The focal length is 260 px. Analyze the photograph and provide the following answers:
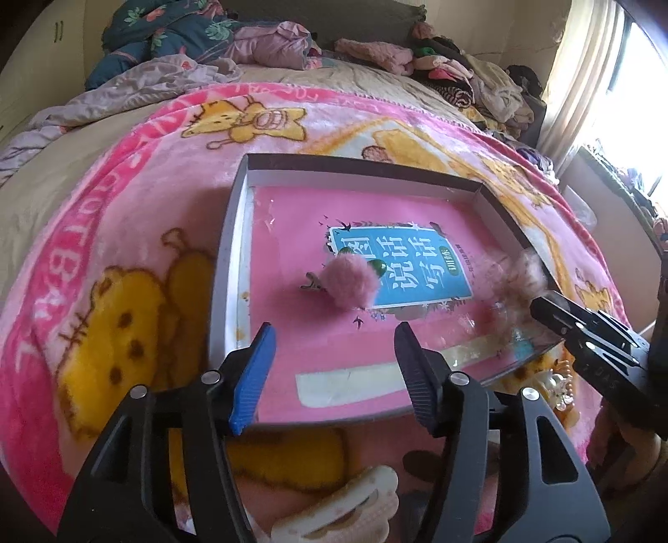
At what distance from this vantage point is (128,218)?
0.615 feet

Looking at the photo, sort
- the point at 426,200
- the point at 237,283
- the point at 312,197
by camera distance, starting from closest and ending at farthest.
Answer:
the point at 237,283, the point at 312,197, the point at 426,200

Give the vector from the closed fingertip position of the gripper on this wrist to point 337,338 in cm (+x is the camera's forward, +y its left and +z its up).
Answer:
(3.3, -0.3, -1.2)

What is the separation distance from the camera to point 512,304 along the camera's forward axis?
19.4 cm

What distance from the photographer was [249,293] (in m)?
0.17

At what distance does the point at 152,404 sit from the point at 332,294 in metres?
0.13

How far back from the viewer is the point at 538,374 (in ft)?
0.49

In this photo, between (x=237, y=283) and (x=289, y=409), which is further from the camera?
(x=237, y=283)

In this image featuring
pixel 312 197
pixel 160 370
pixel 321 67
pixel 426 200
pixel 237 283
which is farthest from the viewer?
pixel 321 67

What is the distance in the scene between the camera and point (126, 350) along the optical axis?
0.12m

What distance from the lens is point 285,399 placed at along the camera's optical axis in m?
0.13

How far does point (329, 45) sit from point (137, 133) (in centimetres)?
164.6

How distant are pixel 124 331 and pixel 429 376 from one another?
184mm

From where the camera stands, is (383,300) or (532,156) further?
(532,156)

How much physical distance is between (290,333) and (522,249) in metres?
0.27

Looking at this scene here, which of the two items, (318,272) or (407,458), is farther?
(318,272)

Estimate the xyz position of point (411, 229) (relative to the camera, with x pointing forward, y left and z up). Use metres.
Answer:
(0.246, -0.077, 0.037)

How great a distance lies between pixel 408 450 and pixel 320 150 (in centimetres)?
34.0

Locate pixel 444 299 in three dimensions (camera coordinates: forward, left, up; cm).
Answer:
(20.0, -9.3, -2.8)

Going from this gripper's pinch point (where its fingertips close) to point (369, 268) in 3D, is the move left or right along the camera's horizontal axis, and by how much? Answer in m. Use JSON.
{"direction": "right", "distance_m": 0.023}

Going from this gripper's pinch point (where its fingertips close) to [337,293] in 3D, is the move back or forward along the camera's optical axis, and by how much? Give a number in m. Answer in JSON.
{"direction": "forward", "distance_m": 0.039}

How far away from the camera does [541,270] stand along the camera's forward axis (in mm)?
197

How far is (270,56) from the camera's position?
0.78m

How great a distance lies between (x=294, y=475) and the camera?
11.0 cm

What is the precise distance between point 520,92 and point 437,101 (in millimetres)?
1123

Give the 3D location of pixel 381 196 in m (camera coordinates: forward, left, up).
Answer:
(0.274, -0.053, 0.077)

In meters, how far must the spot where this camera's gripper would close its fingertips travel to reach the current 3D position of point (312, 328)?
0.04
